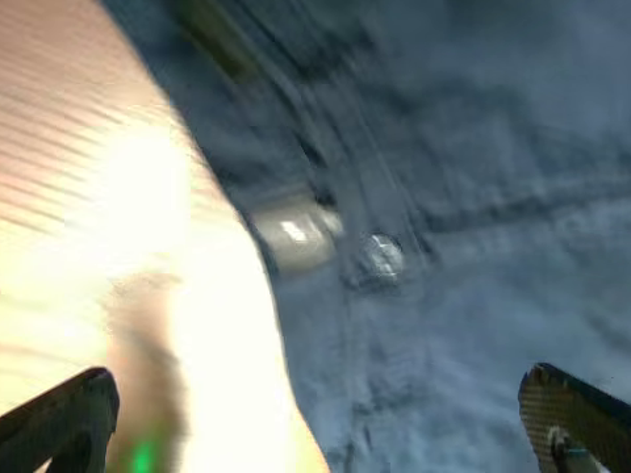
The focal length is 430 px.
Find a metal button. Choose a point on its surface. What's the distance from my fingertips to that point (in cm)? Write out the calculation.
Where the fingertips would meet: at (315, 388), depth: about 9.5 cm
Metal button: at (385, 256), depth: about 23.1 cm
Forward = object depth - fingertip depth = 23.1 - 9.5 = 13.6 cm
Right of the fingertips: about 3.7 cm
Down from the fingertips: about -2.3 cm
Total distance = sqrt(forward^2 + right^2 + down^2) = sqrt(13.6^2 + 3.7^2 + (-2.3)^2) = 14.3 cm
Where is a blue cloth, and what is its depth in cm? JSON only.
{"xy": [505, 129], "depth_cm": 20.9}
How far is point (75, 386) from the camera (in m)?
0.081
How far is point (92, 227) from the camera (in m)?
0.194
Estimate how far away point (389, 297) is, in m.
0.245
